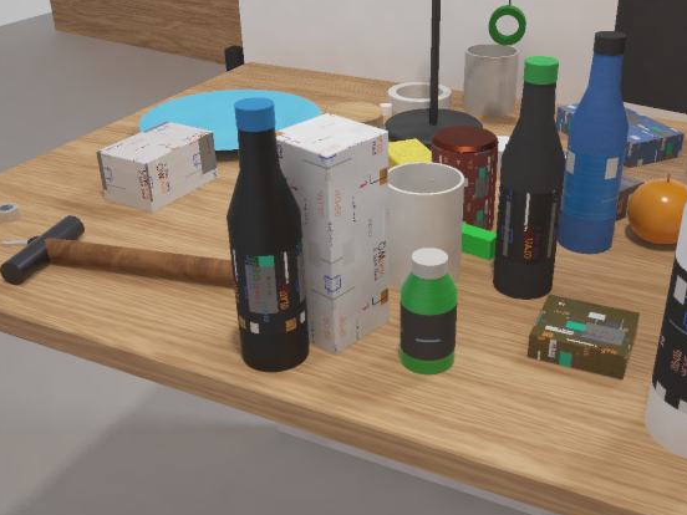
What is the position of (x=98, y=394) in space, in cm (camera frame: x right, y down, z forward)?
(-63.6, 35.9, 216.4)

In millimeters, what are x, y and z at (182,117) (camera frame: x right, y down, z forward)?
(-248, -216, 1265)

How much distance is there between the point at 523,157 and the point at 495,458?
0.28 metres

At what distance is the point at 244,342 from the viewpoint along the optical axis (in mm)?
705

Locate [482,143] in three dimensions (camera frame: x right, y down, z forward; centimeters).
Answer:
(14.9, -12.2, 86.3)

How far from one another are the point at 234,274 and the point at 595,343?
1.019 ft

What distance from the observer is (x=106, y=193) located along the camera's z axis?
3.345 feet

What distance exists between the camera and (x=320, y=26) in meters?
1.45

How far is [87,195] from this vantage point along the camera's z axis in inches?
40.90

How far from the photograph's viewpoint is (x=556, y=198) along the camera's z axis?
748 millimetres

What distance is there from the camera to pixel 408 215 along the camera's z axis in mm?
770

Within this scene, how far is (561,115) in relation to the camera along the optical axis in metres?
1.18

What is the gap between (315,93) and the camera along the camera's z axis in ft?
4.53

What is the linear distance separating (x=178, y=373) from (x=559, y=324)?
33.9cm

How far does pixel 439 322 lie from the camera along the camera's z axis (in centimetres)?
66.9
